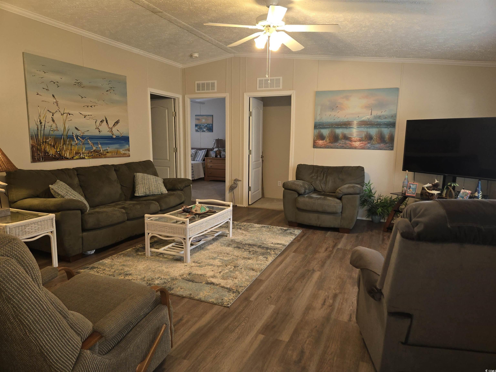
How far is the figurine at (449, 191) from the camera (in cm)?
415.5
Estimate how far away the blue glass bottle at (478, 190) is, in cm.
380.4
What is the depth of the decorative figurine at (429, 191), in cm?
415.0
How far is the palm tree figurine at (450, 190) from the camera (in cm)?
415.5
